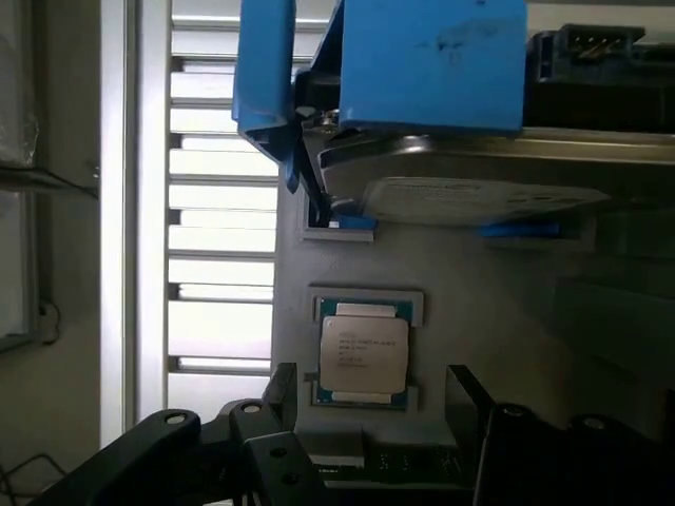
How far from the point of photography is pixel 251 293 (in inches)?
8.76

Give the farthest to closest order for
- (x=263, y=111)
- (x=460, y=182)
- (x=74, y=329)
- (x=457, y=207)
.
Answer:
(x=74, y=329)
(x=457, y=207)
(x=460, y=182)
(x=263, y=111)

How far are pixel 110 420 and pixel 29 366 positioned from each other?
3.640ft

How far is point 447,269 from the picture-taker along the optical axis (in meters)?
0.21

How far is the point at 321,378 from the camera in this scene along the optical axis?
20.2 centimetres

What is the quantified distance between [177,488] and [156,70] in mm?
207

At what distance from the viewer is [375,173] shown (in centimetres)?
8.5

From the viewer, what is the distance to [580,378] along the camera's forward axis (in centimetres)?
21.2

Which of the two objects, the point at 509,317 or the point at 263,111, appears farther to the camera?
the point at 509,317

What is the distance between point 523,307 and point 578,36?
0.563ft

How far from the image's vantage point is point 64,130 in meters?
1.01

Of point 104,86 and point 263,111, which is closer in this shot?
point 263,111

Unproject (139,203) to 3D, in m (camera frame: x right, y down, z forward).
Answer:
(-0.107, -0.029, 0.224)

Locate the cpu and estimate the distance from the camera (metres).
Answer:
(364, 354), 0.200 metres

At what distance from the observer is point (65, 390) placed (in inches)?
42.40

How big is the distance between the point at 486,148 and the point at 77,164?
46.51 inches

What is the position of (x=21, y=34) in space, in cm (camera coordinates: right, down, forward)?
(-70.8, -50.4, 92.5)

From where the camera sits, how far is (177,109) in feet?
0.72
